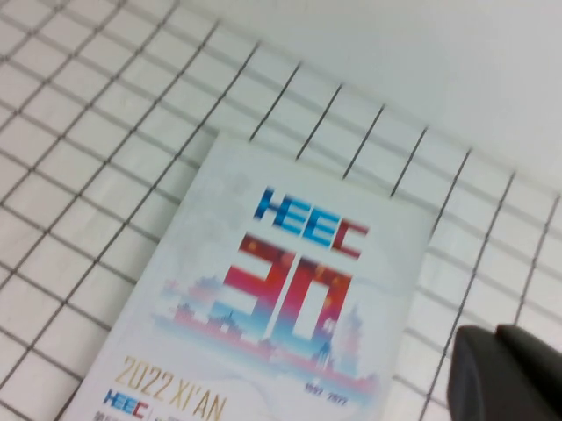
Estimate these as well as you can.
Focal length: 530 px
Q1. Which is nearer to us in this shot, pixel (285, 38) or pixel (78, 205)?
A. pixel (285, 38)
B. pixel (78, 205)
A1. B. pixel (78, 205)

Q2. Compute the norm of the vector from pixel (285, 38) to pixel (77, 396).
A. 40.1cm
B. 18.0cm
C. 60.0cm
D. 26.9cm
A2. A. 40.1cm

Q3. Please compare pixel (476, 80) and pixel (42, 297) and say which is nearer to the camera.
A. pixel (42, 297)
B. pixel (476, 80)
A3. A. pixel (42, 297)

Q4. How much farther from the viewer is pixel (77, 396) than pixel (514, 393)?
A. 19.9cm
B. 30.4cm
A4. B. 30.4cm

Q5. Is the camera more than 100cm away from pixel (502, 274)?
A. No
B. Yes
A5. A. No

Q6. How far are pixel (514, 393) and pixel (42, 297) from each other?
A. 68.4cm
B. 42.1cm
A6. B. 42.1cm

